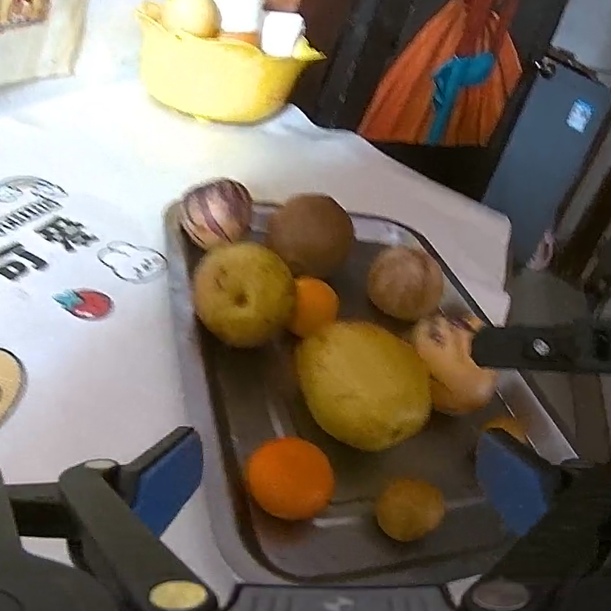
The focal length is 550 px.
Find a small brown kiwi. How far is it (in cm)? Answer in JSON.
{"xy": [311, 232], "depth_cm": 34.0}
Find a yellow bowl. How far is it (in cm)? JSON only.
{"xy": [232, 81], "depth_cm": 51.0}
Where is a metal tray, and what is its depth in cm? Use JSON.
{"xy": [245, 399], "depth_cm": 25.4}
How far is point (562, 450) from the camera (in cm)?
27.5
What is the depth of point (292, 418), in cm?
25.5
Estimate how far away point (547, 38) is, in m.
1.316
